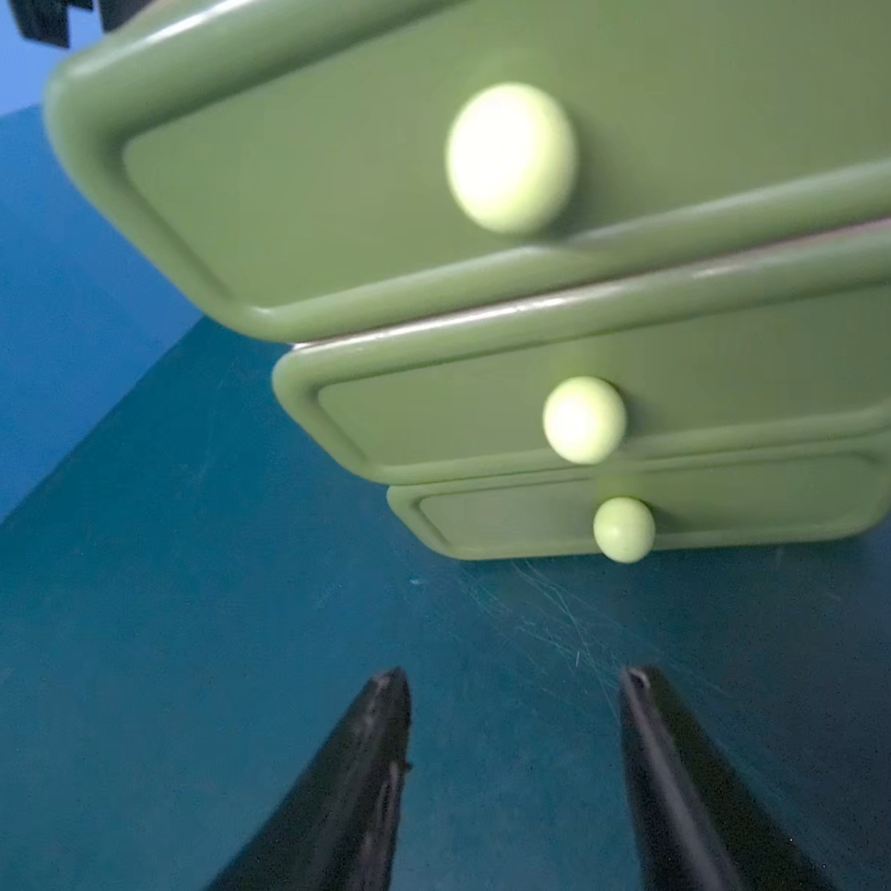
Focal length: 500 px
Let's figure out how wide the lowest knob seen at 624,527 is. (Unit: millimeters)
Around 23 mm.
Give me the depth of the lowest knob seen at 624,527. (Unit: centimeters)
Around 18.5 cm.
